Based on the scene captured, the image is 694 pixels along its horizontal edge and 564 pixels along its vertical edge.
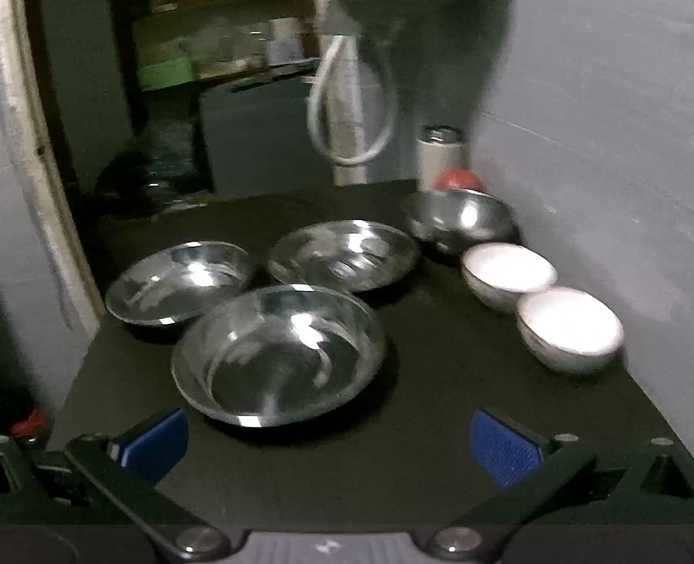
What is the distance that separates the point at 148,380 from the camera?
349 mm

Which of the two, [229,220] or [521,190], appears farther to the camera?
[229,220]

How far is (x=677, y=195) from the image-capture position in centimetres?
24.8

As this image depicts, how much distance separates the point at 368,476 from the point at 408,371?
0.10 metres

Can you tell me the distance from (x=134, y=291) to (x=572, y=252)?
471mm

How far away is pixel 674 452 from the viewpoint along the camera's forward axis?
0.07m

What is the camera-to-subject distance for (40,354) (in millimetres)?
1057

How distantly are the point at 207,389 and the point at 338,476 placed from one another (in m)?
0.12

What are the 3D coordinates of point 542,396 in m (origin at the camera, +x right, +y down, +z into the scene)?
(0.150, 0.086, 0.305)

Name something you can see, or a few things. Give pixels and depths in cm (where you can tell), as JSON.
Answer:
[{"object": "steel bowl", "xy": [458, 219]}, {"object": "white steel-capped bottle", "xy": [440, 156], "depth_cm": 61.4}, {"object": "white cord", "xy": [354, 87]}, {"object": "black table", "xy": [443, 427], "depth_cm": 29.1}]

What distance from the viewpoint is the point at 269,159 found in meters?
1.29

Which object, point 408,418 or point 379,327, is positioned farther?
point 379,327

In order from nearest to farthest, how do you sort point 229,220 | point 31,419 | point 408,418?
point 408,418
point 229,220
point 31,419

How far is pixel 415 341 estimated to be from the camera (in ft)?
1.24

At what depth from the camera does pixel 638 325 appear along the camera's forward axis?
0.31 metres

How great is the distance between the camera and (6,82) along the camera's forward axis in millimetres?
706

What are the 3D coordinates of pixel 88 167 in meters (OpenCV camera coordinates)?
(-1.197, -0.551, 1.755)

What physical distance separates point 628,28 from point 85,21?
219.0 centimetres
